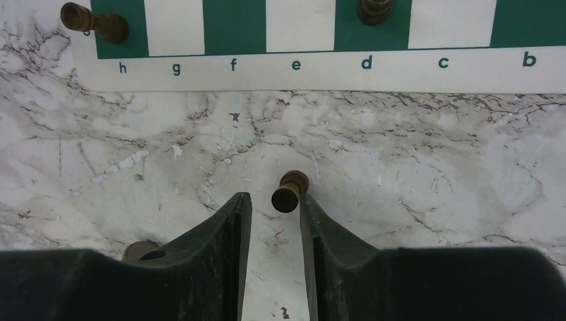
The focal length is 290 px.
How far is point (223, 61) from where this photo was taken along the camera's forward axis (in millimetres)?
167

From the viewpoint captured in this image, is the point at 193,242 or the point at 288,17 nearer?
the point at 193,242

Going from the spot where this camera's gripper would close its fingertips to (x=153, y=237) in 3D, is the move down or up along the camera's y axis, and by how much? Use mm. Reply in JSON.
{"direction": "down", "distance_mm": 35}

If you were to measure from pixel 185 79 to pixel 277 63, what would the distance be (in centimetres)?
5.7

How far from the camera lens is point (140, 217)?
8.13 inches

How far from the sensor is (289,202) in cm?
14.6

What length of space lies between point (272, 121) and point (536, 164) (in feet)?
0.46

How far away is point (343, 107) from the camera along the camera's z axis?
0.525ft

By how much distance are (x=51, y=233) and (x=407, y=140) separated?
0.27 m

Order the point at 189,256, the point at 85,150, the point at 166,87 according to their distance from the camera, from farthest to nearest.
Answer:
the point at 85,150, the point at 166,87, the point at 189,256

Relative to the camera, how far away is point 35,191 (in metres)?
0.22

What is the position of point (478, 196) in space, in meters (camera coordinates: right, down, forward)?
(0.105, 0.018, 0.156)

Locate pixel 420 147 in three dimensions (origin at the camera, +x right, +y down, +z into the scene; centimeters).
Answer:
(7.3, -0.8, 15.6)

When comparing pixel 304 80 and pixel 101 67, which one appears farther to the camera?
pixel 101 67

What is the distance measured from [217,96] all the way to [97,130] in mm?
93

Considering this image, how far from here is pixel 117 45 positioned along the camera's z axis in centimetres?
17.9

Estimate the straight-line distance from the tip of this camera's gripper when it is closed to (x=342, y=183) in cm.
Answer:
4.5

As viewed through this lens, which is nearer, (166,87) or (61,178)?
(166,87)

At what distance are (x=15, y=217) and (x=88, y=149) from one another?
0.10m

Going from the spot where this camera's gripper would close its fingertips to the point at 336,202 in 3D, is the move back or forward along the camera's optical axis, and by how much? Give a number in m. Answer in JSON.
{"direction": "forward", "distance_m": 0.024}

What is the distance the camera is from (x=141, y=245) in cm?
20.1

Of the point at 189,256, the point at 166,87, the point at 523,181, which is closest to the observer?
the point at 189,256

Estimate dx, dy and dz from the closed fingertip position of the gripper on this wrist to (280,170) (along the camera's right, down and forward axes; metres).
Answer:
(0.003, -0.014, 0.027)

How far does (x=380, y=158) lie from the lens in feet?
0.53

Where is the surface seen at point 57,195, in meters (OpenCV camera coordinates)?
(-0.173, 0.025, 0.219)

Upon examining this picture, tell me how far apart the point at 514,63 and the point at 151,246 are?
240 mm

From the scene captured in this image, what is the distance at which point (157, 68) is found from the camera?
17.7 cm
